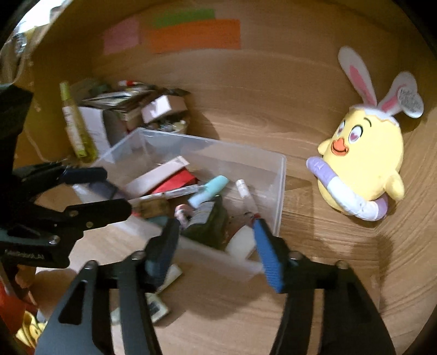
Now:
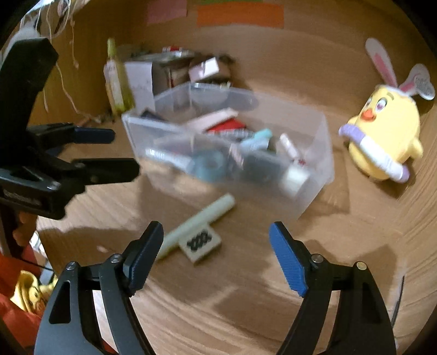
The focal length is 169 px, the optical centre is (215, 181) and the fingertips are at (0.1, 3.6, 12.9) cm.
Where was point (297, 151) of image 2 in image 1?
[252, 201]
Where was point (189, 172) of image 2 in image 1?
[140, 235]
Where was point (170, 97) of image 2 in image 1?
[125, 144]
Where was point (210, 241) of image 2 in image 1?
[159, 311]
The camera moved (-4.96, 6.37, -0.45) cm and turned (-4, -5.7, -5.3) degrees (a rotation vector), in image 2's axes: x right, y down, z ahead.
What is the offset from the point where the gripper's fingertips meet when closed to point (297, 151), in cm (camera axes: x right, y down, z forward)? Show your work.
Match in image 1: (252, 201)
Lens distortion: too large to triangulate
Estimated depth ≈ 23.4 cm
Right of the camera ≈ 12.5 cm
Down from the camera ≈ -4.7 cm
From the fingertips = (right, down, depth) - fingertips = (12.5, -4.7, 23.4) - (0.1, 3.6, 12.9) = (12.4, -8.3, 10.5) cm
Between the fingers? no
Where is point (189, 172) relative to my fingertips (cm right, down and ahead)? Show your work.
Match in image 1: (140, 235)
Lens distortion: too large to triangulate
Estimated depth ≈ 21.8 cm
Right of the camera = (x - centre x) × depth / focal length = (189 - 215) × 21.8 / 169 = -3.4 cm
Down from the camera = (y - centre y) × depth / focal length = (172 - 181) × 21.8 / 169 = -1.2 cm
From the fingertips = (right, down, depth) - fingertips = (-3.4, -1.2, 21.8) - (0.1, 3.6, 12.9) = (-3.5, -4.8, 8.9) cm
Between the fingers? no
